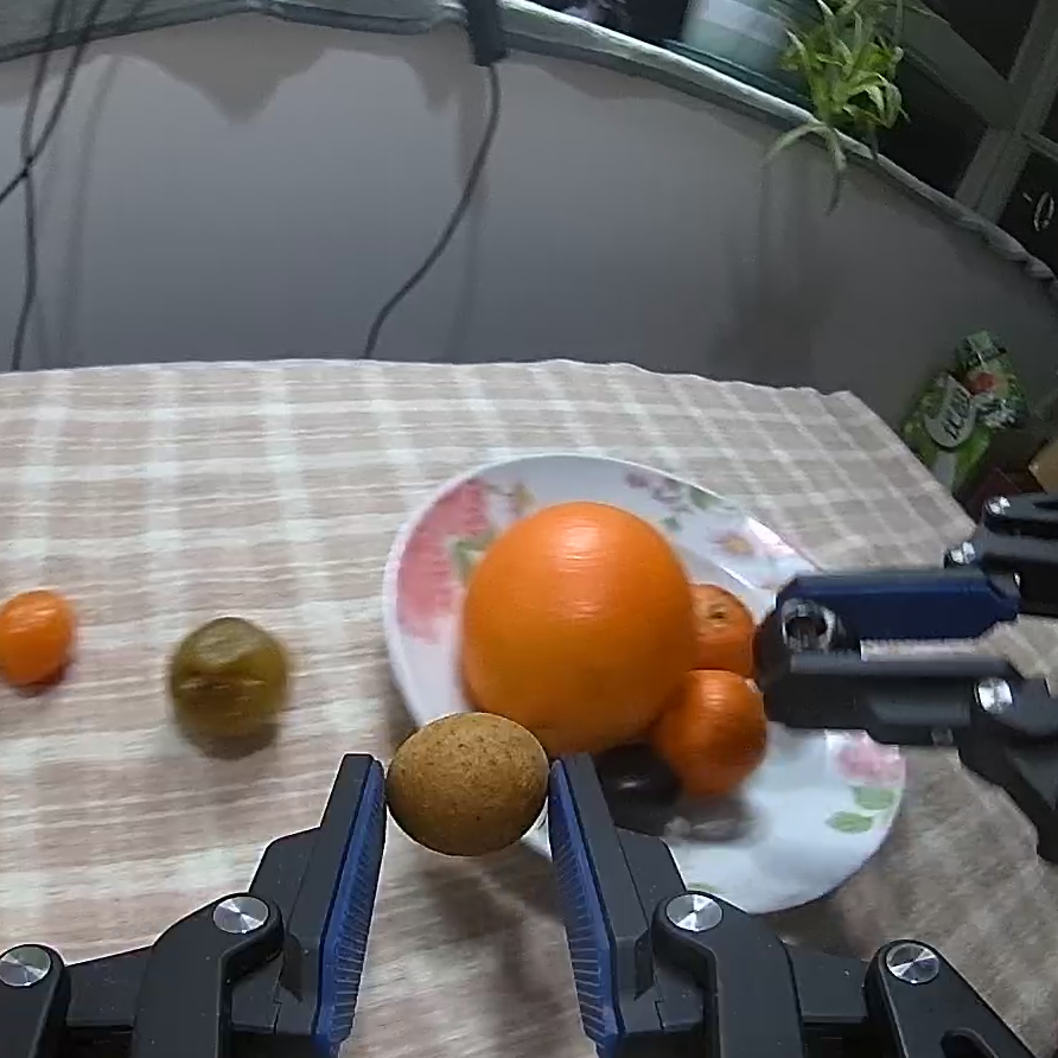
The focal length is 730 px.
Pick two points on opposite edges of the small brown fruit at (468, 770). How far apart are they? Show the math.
True span: about 2.5 cm
Opposite edges: (462, 857), (473, 713)
Apparent span = sqrt((473 - 462)^2 + (857 - 713)^2) = 144 px
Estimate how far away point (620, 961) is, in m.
0.073
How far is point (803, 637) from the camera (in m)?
0.151
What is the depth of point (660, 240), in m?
0.522
